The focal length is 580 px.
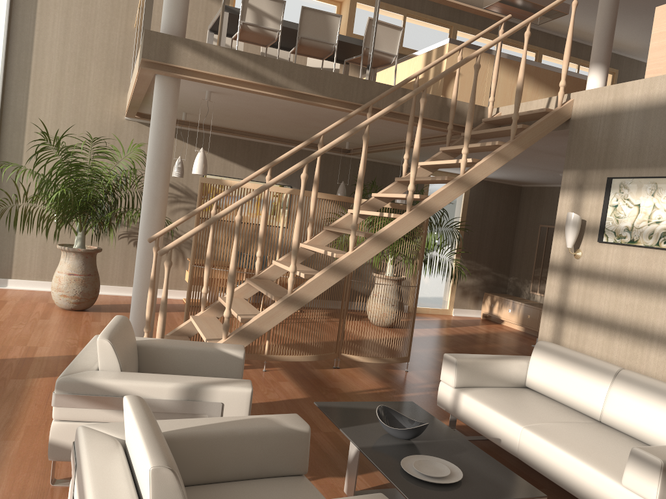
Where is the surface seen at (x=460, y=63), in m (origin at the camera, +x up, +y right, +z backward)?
(1.39, 0.95, -4.31)

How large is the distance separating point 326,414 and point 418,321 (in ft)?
18.4

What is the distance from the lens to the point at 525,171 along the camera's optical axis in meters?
8.13

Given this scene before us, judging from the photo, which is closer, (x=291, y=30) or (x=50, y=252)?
(x=291, y=30)

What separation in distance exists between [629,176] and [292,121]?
3778 millimetres

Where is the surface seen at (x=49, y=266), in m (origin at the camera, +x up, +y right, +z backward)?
(-0.23, -3.71, -7.54)

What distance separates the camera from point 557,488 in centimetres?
347

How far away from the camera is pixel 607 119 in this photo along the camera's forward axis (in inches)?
172

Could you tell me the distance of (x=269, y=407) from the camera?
4238 millimetres

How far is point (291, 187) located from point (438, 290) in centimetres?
313

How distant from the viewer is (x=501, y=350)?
24.4ft

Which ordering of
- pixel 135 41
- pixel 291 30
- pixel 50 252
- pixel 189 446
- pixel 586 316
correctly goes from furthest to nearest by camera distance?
pixel 50 252 → pixel 135 41 → pixel 291 30 → pixel 586 316 → pixel 189 446

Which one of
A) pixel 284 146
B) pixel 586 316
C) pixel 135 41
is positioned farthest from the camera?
pixel 284 146

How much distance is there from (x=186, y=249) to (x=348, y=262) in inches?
181

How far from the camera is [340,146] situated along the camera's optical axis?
857 centimetres

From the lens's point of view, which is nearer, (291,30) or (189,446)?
(189,446)

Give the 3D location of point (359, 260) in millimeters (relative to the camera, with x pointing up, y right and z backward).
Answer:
(-82, 190, -4155)

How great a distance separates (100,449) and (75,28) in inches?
273

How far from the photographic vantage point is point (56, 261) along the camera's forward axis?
24.8 ft

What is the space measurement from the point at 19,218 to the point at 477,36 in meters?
5.91

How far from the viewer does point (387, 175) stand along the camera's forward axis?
9.20 m

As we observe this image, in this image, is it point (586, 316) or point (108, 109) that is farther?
point (108, 109)

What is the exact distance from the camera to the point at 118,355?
9.23ft
